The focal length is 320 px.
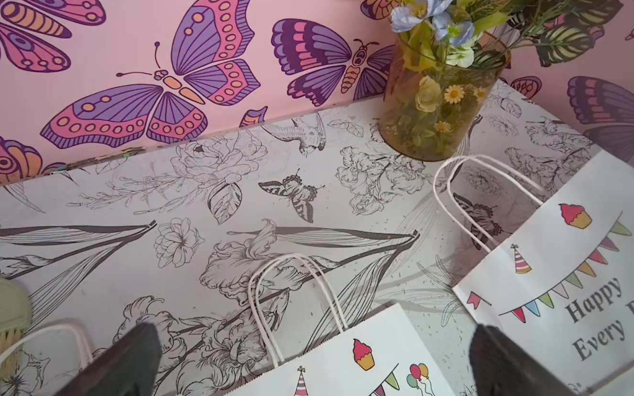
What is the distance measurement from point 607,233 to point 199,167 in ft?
1.608

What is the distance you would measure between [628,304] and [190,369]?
41.4cm

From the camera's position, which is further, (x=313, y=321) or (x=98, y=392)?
(x=313, y=321)

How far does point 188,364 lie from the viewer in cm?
31.7

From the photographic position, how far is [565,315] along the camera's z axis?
0.333m

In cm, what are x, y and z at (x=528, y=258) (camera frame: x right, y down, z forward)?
(22.4, 5.8, 34.9)

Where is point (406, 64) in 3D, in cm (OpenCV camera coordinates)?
(12.7, -18.0, 44.1)

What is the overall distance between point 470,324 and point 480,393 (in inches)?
11.75

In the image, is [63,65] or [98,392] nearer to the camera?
[98,392]

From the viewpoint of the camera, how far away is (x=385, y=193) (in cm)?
47.1

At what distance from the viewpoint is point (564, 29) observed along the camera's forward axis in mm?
398

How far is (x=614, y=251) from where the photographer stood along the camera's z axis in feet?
1.057

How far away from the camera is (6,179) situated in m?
0.444

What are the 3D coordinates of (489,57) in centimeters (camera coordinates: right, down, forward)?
(24.5, -18.9, 43.8)

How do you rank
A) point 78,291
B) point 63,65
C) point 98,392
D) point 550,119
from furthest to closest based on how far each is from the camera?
point 550,119 → point 63,65 → point 78,291 → point 98,392

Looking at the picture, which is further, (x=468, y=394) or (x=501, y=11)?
(x=501, y=11)

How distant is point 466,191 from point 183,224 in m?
0.404

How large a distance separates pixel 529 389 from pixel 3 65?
52.7 centimetres

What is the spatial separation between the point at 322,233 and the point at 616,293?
0.986 feet

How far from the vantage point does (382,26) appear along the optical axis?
555 mm

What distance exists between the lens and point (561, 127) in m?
0.614

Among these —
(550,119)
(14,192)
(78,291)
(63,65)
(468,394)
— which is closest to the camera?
(468,394)

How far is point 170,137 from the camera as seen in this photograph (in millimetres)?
513
